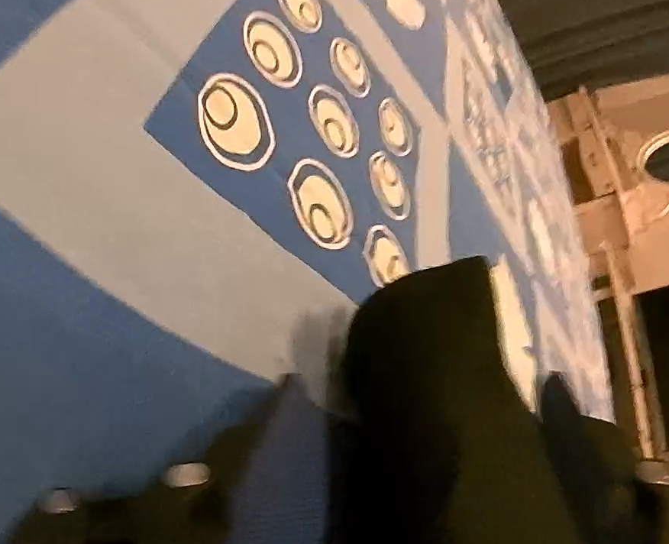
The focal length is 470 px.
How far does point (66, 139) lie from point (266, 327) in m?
0.080

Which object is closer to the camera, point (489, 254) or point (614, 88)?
point (489, 254)

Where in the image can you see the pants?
[442,439]

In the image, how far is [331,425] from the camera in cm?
15.0

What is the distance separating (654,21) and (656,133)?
0.829 meters

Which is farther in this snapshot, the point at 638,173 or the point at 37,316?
the point at 638,173

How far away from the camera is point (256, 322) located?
140 mm

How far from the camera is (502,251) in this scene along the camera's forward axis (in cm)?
40.9

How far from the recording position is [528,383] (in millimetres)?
363

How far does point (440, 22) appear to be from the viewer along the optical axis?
1.509 ft

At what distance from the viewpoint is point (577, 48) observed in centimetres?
262.7

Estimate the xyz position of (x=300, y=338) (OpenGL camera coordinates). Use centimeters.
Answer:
(-1.1, -2.2, -15.4)

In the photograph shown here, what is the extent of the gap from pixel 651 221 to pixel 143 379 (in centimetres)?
301.6

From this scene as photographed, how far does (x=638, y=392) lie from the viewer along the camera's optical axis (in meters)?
1.688

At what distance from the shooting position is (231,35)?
16.2cm

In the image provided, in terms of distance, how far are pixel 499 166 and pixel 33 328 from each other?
20.14 inches

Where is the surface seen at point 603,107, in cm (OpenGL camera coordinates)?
(194.2, 123.3, -289.4)

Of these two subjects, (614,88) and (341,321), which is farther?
(614,88)
